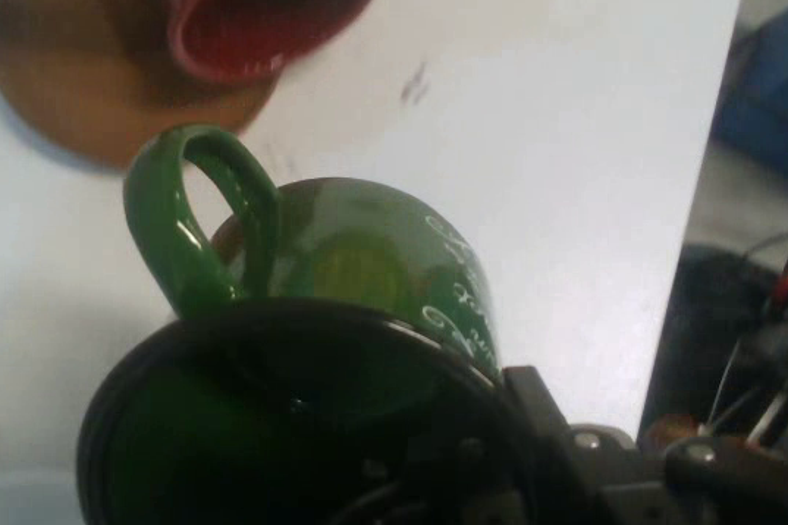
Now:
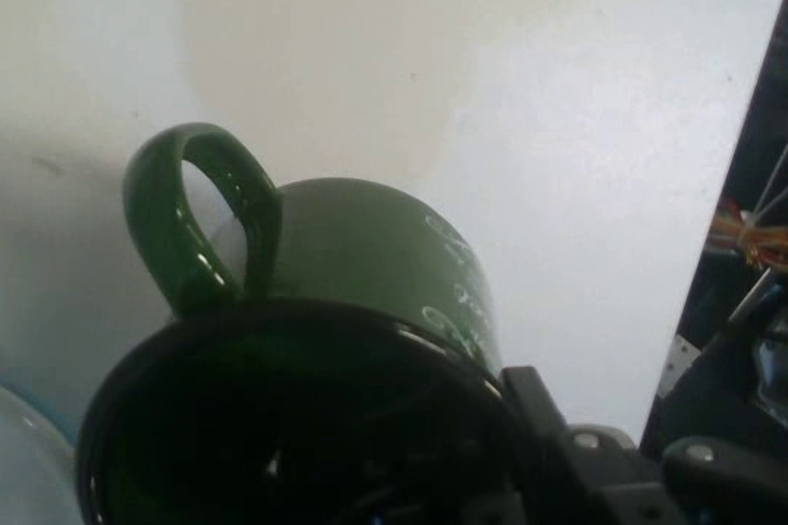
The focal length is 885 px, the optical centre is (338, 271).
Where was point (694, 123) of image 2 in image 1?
[625, 338]
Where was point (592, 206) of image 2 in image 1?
[555, 395]
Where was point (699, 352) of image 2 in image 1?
out of view
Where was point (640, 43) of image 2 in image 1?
[582, 282]
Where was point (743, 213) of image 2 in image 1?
[697, 429]
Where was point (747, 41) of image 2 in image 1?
[657, 283]
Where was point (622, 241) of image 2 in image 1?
[580, 422]
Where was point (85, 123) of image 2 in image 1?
hidden
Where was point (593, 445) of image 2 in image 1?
on the gripper
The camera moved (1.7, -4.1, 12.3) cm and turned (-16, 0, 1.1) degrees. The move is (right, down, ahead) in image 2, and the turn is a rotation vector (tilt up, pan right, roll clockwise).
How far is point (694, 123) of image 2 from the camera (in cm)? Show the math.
Same point in image 1: (625, 338)
Lens distortion: small
Without the rotation = (625, 338) rotated by (16, 0, -1.1) degrees = (629, 82)
Disparity in x = 629 − 694 = -65 px
Pixels from centre = 629 − 338 = 291 px
Depth = (focal length × move right − pixels from centre × move ahead) ÷ disparity = (885 × 1.7 − 291 × 12.3) ÷ (-65) = (1504.5 − 3579.3) ÷ (-65) = -2074.8 ÷ (-65) = 31.9 cm
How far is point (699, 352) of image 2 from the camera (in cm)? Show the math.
Same point in image 1: out of view, so can't triangulate
Depth ≈ 62.3 cm
